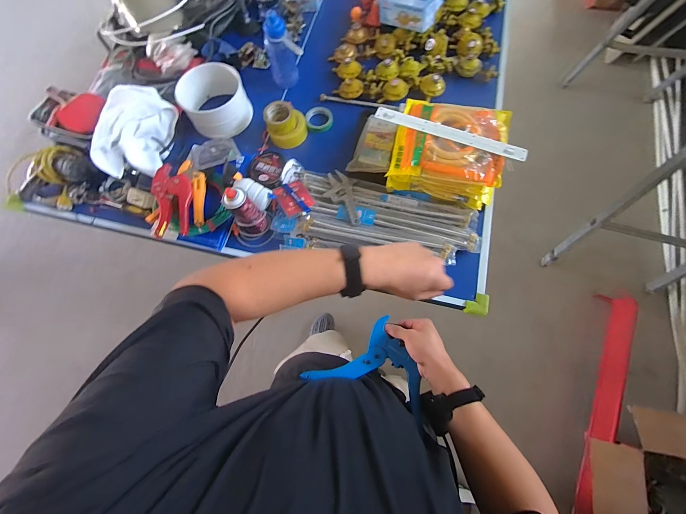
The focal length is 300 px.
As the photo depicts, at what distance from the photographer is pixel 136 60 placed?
112.2cm

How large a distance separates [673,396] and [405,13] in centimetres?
219.1

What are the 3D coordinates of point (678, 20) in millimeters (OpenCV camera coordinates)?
(1940, -1367, 1700)

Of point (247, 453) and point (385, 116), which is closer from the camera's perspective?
point (247, 453)

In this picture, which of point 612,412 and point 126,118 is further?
point 612,412

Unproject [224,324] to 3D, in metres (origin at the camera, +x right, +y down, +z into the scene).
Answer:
(-0.134, 0.076, 0.333)

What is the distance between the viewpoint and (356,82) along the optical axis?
1019 millimetres

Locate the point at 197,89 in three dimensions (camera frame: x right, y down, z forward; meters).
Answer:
(-0.507, -0.589, 1.038)

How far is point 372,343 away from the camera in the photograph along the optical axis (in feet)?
1.845

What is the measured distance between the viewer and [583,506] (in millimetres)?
1295

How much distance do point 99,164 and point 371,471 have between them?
3.534 ft

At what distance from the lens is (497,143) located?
0.753 m

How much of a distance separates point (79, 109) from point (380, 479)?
1.388 metres

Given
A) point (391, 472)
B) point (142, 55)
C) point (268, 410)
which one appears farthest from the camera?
point (142, 55)

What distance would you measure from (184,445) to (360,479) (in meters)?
0.162

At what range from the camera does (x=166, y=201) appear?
84.9 centimetres

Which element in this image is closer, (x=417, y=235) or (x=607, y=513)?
(x=417, y=235)

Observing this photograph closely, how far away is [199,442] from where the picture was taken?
0.840 ft

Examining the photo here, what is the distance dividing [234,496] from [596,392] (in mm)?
1791

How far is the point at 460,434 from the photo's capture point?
0.452 metres

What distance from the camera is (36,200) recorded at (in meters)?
0.982

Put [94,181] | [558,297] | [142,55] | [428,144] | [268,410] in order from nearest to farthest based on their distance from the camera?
[268,410] → [428,144] → [94,181] → [142,55] → [558,297]

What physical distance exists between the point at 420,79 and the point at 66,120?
1.204 m
